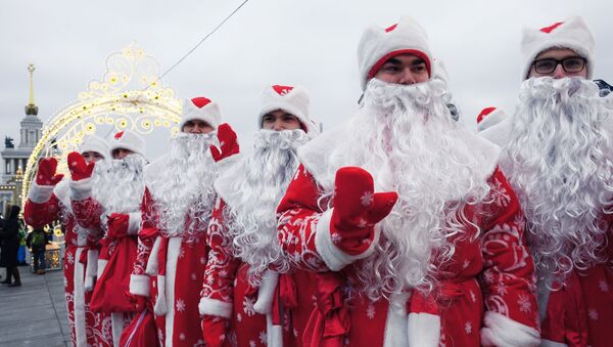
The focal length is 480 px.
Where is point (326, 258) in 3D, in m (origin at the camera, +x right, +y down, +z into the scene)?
(0.07, 0.28, 1.61)

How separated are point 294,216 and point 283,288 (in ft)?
2.40

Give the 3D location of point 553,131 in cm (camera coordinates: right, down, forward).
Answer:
(106, -18, 208)

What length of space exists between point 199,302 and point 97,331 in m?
2.19

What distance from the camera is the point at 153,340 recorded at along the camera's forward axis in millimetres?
3441

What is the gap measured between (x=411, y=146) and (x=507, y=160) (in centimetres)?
67

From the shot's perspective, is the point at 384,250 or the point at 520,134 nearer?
the point at 384,250

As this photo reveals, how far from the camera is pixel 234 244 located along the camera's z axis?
260 cm

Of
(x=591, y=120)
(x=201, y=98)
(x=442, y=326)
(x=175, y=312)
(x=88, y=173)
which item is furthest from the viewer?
(x=88, y=173)

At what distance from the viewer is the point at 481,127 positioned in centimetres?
422

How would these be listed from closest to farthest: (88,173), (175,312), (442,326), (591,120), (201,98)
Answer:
(442,326)
(591,120)
(175,312)
(201,98)
(88,173)

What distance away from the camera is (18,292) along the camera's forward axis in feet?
32.0

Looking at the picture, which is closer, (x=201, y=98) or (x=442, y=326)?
(x=442, y=326)

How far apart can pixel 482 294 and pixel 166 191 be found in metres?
2.39

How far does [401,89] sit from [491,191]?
0.52m

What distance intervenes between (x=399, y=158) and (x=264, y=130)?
1.24m

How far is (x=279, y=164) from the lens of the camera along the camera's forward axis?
272 centimetres

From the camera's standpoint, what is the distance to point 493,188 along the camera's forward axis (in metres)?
1.80

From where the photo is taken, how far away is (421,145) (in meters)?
1.81

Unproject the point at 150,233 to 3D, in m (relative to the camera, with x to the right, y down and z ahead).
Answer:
(-1.09, 0.42, 3.39)

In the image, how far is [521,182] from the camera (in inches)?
83.0

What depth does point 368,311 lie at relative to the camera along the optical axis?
1721mm

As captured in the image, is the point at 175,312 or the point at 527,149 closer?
the point at 527,149
